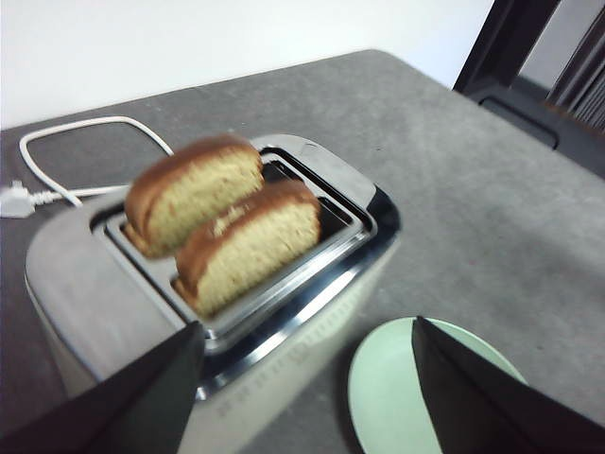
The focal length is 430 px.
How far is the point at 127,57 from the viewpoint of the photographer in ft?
2.11

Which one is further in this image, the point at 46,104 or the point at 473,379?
the point at 46,104

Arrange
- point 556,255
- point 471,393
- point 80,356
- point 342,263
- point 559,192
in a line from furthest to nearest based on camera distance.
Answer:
1. point 559,192
2. point 556,255
3. point 342,263
4. point 80,356
5. point 471,393

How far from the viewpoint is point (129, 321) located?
23.1 cm

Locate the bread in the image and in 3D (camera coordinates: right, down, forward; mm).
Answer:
(250, 247), at (-35, 12, 257)

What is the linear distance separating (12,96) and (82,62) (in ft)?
0.33

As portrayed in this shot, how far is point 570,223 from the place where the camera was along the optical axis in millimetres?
735

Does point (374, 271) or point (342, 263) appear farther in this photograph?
point (374, 271)

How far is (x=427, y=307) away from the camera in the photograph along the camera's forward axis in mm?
532

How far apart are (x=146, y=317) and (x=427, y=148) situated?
682mm

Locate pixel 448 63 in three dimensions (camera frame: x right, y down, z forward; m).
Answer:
(0.488, -0.577, 1.518)

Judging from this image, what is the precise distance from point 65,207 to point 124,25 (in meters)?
0.28

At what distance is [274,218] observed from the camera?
0.849ft

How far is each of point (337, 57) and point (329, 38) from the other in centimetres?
5.8

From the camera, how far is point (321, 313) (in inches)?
10.89

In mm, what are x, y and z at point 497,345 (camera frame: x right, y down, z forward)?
(224, 141, 514)

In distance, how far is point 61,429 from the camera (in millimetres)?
72

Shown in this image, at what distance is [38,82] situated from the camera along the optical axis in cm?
57.5
